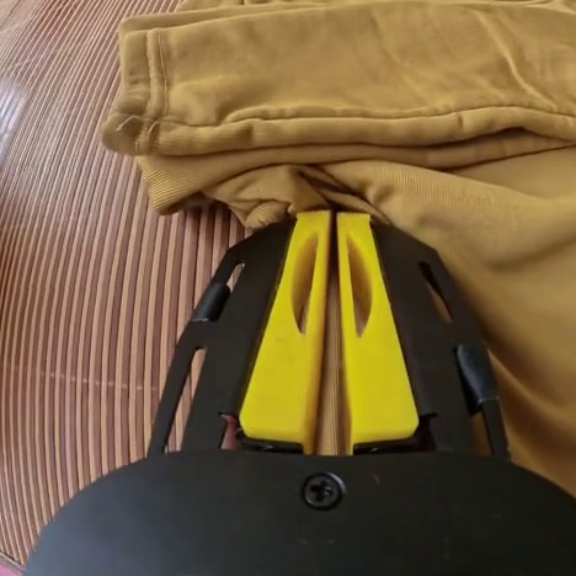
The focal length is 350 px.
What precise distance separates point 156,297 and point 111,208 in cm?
7.8

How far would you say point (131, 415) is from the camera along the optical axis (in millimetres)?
198

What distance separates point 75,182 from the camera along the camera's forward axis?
240mm

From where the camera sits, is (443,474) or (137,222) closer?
(443,474)

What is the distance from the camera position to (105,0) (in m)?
0.303

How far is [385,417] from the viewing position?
6.8 cm

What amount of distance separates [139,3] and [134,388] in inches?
15.26

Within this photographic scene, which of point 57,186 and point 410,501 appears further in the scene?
point 57,186

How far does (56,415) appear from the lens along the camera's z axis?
8.04 inches

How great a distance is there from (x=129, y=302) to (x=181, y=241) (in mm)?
51

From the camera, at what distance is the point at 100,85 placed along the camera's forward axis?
0.261m

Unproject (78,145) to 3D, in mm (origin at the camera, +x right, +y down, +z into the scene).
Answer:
(-180, -109, 248)

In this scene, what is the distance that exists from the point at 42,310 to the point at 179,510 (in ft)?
0.765

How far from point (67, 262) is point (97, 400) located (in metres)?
0.098

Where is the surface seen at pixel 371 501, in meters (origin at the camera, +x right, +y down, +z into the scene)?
(0.012, 0.035, 0.051)

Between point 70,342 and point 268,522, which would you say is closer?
point 268,522

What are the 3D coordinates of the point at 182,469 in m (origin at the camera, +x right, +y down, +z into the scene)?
(-0.019, 0.032, 0.057)

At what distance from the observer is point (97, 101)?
0.257 meters

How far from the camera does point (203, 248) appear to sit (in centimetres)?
21.0

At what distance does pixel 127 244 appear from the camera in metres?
0.221
